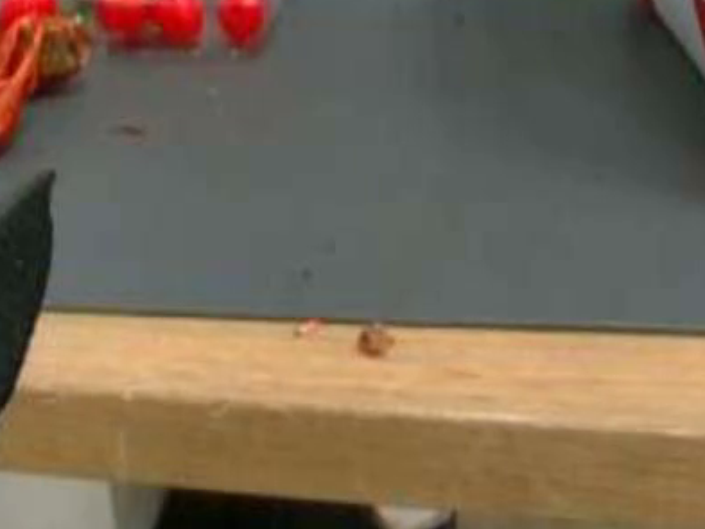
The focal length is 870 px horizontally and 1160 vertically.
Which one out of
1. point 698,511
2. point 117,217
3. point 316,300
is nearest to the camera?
point 698,511

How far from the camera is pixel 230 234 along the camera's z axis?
311 mm

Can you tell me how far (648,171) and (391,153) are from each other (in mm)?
101

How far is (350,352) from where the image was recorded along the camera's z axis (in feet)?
0.82

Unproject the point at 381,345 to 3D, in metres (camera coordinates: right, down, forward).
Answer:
(0.008, 0.017, 0.250)

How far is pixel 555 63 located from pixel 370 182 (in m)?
0.15

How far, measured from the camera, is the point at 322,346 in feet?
0.83

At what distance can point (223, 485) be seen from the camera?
0.808 feet

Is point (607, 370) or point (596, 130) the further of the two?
point (596, 130)

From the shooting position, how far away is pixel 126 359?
254 millimetres

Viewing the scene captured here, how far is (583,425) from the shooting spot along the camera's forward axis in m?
0.22

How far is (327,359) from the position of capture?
0.816ft

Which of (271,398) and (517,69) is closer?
(271,398)

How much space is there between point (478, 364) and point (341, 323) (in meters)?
0.04

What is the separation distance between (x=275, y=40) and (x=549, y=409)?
0.32m

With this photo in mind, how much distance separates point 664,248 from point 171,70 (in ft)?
0.90

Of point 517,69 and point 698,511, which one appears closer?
point 698,511

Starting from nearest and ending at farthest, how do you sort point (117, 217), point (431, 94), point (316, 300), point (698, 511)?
point (698, 511)
point (316, 300)
point (117, 217)
point (431, 94)

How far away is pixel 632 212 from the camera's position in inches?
12.19

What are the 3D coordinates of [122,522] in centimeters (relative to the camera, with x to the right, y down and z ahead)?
(-31.0, 26.0, 121.1)

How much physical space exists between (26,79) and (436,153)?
0.20 metres

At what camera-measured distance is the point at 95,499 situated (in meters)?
1.17

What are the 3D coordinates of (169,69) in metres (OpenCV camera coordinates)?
(-0.099, -0.080, 0.469)
